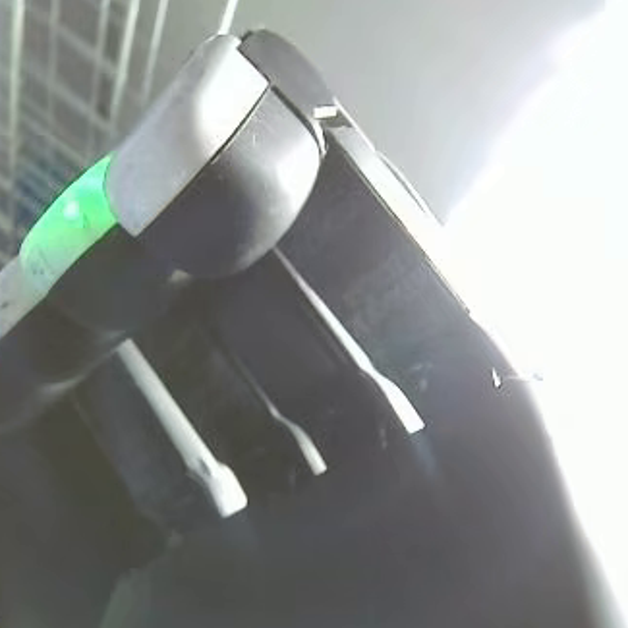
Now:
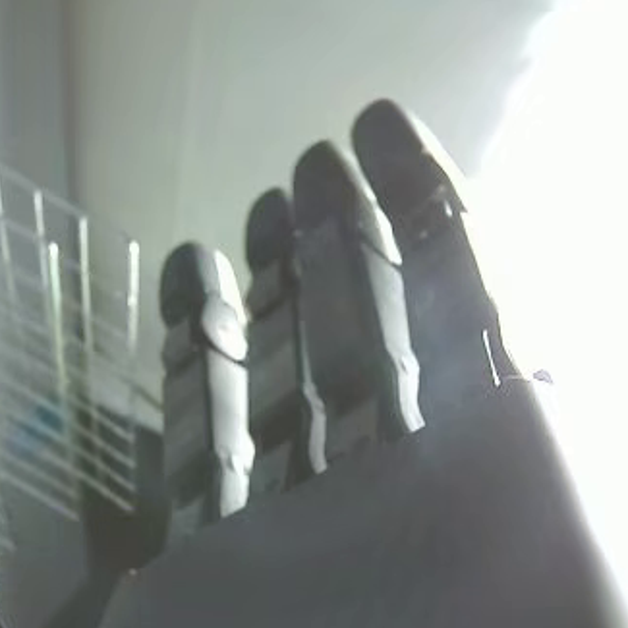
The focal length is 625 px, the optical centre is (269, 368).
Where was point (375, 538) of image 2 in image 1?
on the gripper
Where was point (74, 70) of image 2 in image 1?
out of view
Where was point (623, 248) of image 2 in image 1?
out of view
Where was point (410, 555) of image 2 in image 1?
on the gripper
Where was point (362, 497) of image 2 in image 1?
on the gripper
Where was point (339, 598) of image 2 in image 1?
on the gripper
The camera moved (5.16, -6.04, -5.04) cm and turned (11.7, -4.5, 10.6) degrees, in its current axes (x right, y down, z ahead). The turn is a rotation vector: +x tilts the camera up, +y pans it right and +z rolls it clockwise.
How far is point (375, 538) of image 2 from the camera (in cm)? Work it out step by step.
Match in image 1: it moves with the camera, so can't triangulate
Estimated depth ≈ 7.1 cm
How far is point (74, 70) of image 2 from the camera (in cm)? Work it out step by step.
Match in image 1: out of view, so can't triangulate
Estimated depth ≈ 40.6 cm
